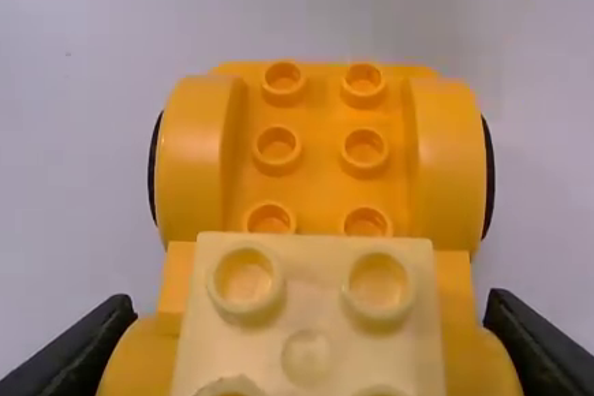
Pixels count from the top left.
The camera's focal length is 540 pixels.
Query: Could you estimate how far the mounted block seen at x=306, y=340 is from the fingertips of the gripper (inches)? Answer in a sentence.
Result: The separation between the fingertips and the mounted block seen at x=306, y=340 measures 1.2 in.
